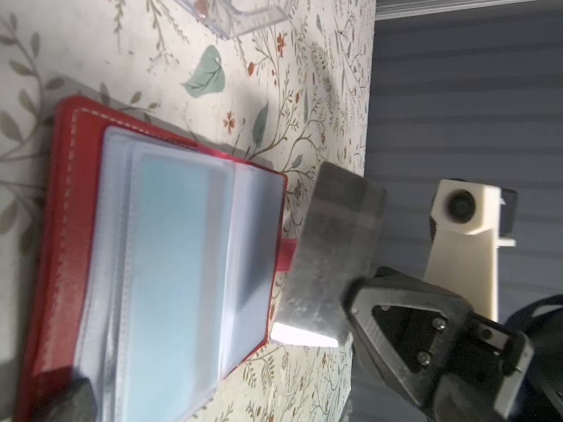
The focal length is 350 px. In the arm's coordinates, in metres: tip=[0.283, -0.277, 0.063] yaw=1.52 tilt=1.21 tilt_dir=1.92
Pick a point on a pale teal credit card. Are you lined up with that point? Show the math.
Pale teal credit card: pixel (169, 274)
Spot straight below the gripper: (139, 367)
Offset right in the image ≈ 0.014 m
Offset up in the image ≈ 0.025 m
Image right, in the arm's axes = (cos(yaw), sin(yaw)) = (cos(1.52), sin(1.52)) = (0.051, 0.999)
Image up, in the arm's axes = (-sin(yaw), cos(yaw)) = (-0.999, 0.051)
Move = offset right * image right + offset up * image up = 0.014 * (0.051, 0.999) + 0.025 * (-0.999, 0.051) = (-0.024, 0.015) m
Goal = tip + move = (0.283, -0.277) + (-0.024, 0.015) = (0.259, -0.262) m
Length of the move = sqrt((-0.024)^2 + 0.015^2) = 0.028 m
Lined up (within 0.02 m)? 0.028 >= 0.02, so no
